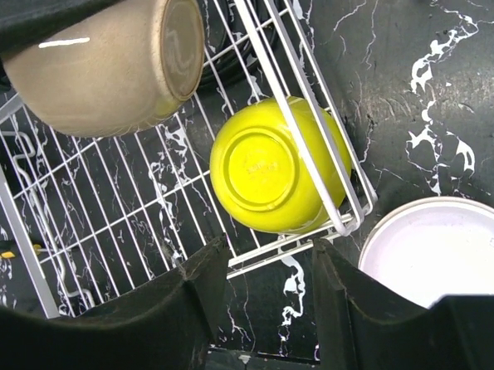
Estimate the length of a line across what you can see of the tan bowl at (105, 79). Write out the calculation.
Physical span ≈ 9.8 cm
Edges: (32, 110), (203, 34)
Apparent span = √((203 − 32)² + (110 − 34)²) = 187 px
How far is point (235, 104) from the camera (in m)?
0.355
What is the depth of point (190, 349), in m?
0.089
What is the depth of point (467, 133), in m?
0.285
